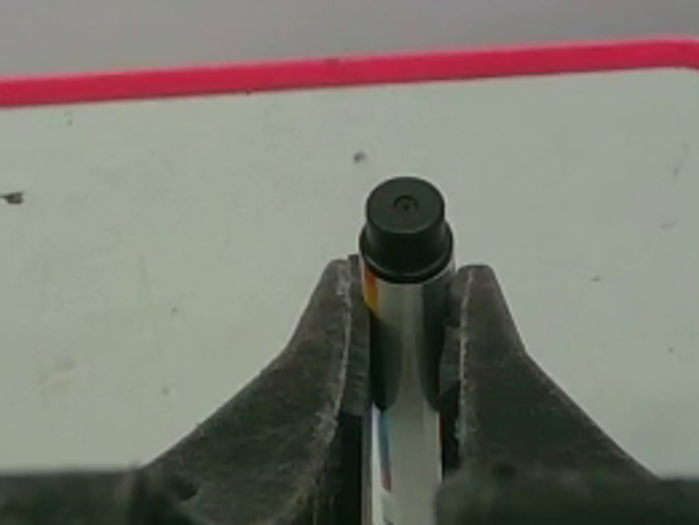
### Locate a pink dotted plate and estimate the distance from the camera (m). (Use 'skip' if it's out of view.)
skip

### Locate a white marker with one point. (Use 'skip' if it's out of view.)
x=405, y=269

